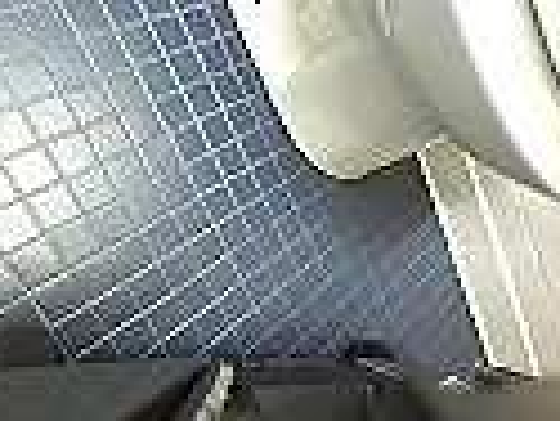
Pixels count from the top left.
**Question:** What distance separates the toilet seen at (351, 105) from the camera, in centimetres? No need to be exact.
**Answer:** 61 centimeters

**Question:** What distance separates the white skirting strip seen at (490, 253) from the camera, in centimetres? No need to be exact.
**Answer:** 91 centimeters

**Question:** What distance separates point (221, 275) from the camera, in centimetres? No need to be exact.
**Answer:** 64 centimeters

